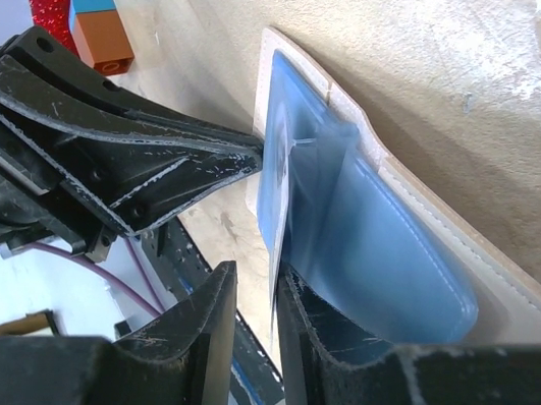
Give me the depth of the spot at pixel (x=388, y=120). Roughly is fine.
Approximately 14 centimeters
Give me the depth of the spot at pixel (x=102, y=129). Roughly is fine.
Approximately 17 centimeters
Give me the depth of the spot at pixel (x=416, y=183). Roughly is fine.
Approximately 12 centimeters
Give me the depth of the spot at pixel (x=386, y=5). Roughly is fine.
Approximately 13 centimeters
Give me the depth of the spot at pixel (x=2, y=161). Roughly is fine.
Approximately 17 centimeters
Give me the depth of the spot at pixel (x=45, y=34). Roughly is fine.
Approximately 18 centimeters
